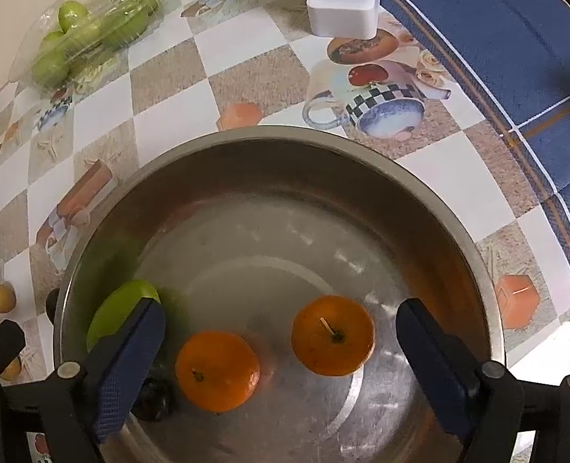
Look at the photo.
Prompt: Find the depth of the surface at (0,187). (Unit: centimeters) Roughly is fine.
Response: around 26 centimeters

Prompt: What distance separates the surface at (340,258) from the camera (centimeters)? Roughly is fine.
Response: around 17 centimeters

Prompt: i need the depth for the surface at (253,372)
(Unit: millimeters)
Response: around 143 millimeters

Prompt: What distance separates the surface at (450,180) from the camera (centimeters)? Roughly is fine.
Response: around 17 centimeters

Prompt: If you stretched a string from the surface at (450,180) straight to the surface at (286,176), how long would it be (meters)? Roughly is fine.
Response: around 0.09 meters

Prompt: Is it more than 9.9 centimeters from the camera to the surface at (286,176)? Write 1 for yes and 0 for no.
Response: 1

